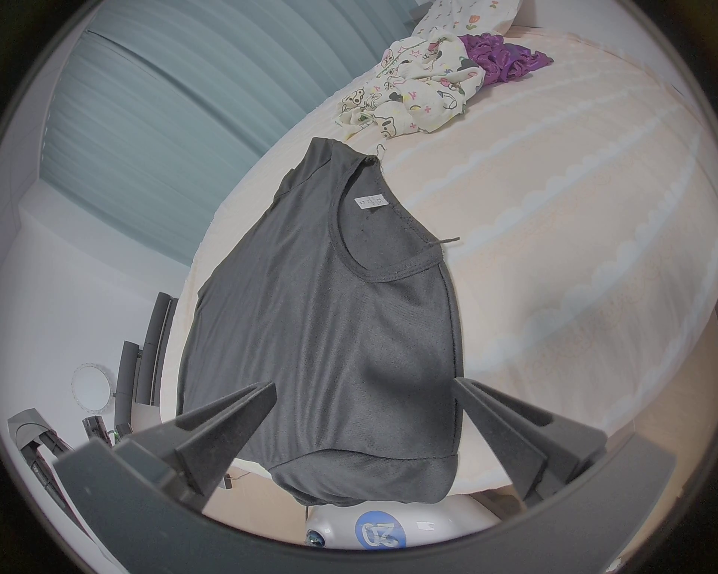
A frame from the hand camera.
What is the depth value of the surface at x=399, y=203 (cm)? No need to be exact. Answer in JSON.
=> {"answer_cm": 19}
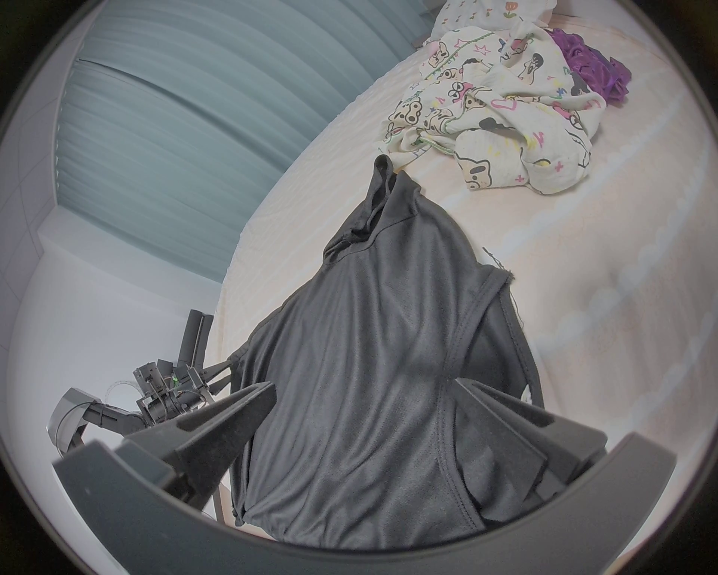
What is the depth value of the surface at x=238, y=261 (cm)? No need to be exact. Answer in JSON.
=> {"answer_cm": 92}
